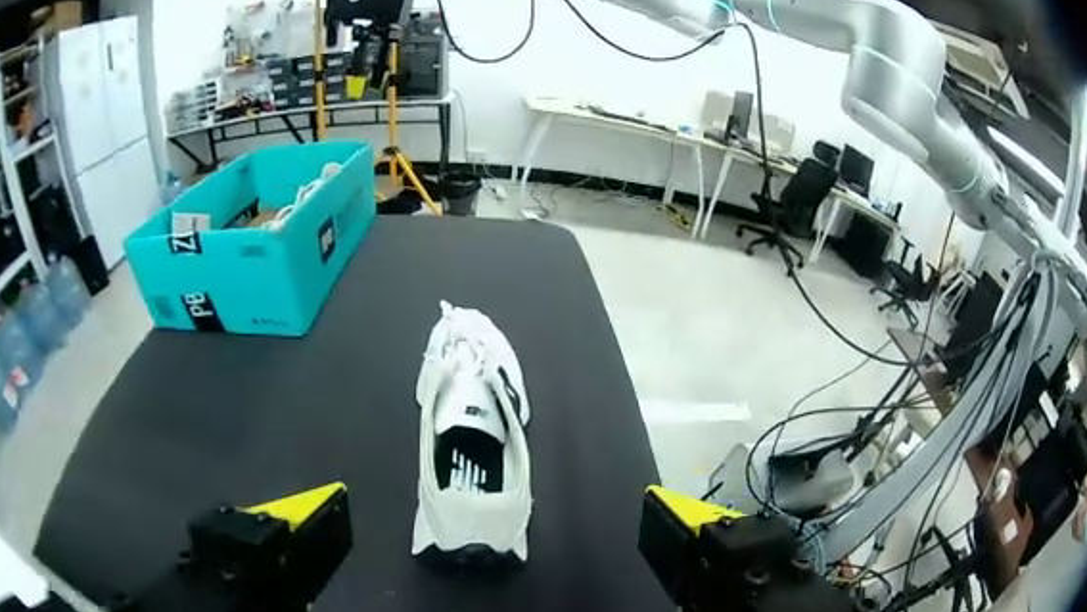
[request] If a printer prints this photo starting from its bottom edge, which of the teal shoebox or the black insole gets printed first?
[reply] the black insole
[request] Copying the photo's arrangement of the black insole and the teal shoebox onto a shelf, which side would the black insole occupy, right or left?
[reply] right
[request] Which word wrongly describes where the black insole is relative to the teal shoebox, left or right?
[reply] left
